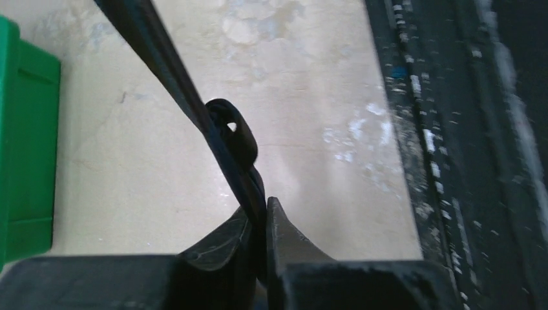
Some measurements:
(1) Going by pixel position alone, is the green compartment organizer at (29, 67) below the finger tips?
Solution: No.
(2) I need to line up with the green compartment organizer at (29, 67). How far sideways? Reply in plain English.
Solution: Close to 9.7 inches left.
